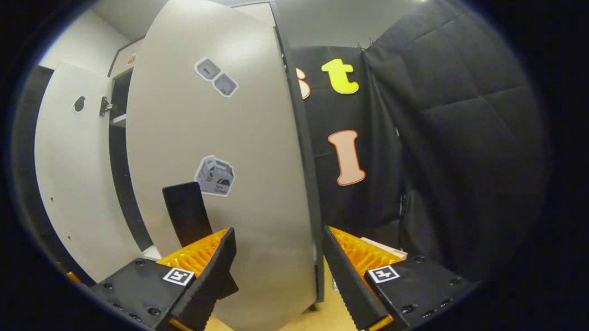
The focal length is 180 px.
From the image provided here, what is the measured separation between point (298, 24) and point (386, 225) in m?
1.635

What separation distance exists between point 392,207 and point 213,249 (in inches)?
38.84

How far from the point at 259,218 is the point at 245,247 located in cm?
6.8

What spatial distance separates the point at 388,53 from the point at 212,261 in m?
1.169

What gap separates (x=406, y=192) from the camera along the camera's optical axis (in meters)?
0.832

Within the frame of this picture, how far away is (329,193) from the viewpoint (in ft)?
2.719

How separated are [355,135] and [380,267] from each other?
2.875 feet

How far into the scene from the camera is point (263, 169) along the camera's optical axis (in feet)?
0.914

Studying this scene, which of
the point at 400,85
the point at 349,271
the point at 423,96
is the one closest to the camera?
the point at 349,271

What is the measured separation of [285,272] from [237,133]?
31.3cm

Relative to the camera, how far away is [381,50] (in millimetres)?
761

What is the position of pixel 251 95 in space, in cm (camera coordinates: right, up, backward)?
(-7.0, 13.3, -26.9)

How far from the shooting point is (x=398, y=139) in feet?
2.766

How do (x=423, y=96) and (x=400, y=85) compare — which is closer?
(x=423, y=96)

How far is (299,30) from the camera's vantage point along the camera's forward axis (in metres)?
0.934

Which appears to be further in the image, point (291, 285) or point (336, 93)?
point (336, 93)

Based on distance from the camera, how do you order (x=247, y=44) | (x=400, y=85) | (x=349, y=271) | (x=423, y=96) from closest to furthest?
(x=349, y=271)
(x=247, y=44)
(x=423, y=96)
(x=400, y=85)

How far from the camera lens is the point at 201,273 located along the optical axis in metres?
0.070

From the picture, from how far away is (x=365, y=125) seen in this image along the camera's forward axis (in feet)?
2.914

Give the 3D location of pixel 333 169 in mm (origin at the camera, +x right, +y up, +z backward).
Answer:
(188, -25, -837)

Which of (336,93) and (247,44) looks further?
(336,93)

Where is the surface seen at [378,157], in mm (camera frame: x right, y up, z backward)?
(457, 42, -891)

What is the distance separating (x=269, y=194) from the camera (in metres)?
0.283
